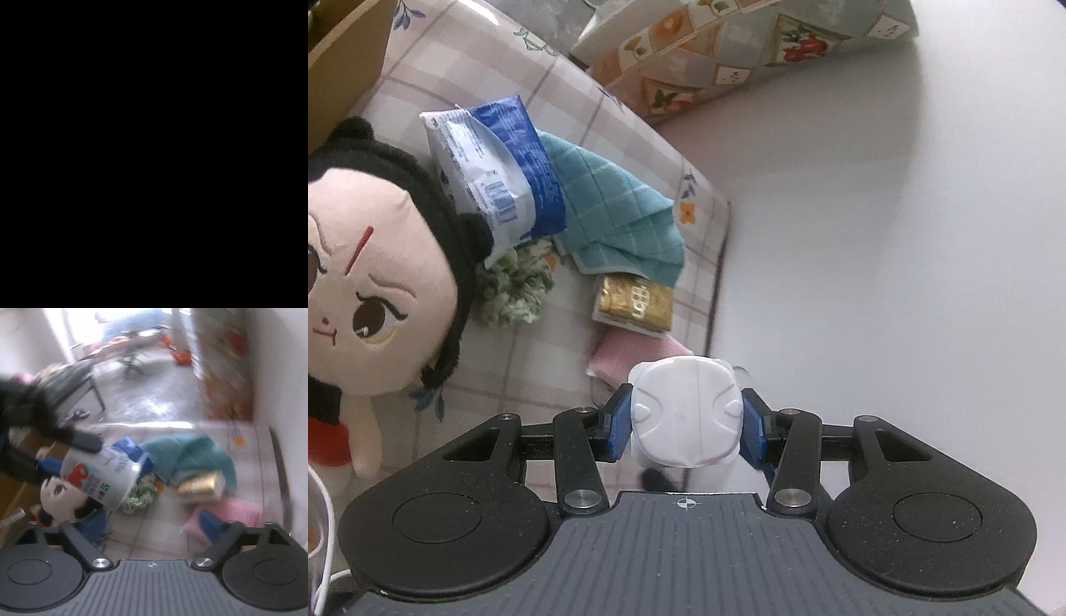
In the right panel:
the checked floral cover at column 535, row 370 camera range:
284mm.
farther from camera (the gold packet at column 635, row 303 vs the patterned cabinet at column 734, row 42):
The patterned cabinet.
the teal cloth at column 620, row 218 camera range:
299mm.
